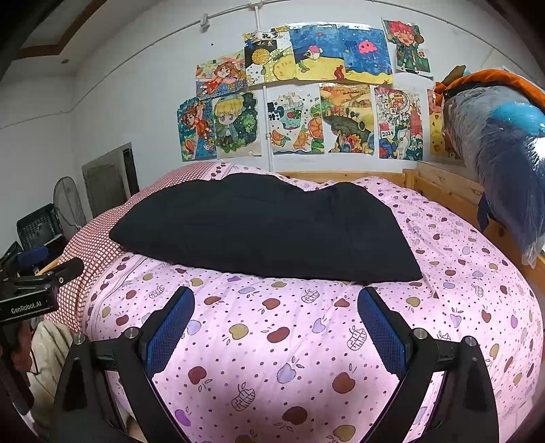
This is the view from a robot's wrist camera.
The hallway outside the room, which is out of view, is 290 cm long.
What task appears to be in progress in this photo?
A black piece of fabric or clothing appears to be being folded or laid out on a bed.

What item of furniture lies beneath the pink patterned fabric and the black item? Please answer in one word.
Bed

I'd like to know the distance between the large black garment located at [266, 228] and the pink apple-print quilt located at [273, 341]. [metres]
0.145m

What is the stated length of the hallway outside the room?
290 cm

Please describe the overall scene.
A bed with a pink patterned cover stands in a white-walled room, with a large black fabric item lying across it. Colourful cartoon-like pictures are displayed on the wall behind the bed, and a clear plastic bag with blue contents is visible on the right. Black gripper fingers extend into the view from the bottom, and other black equipment is visible at the left edge.

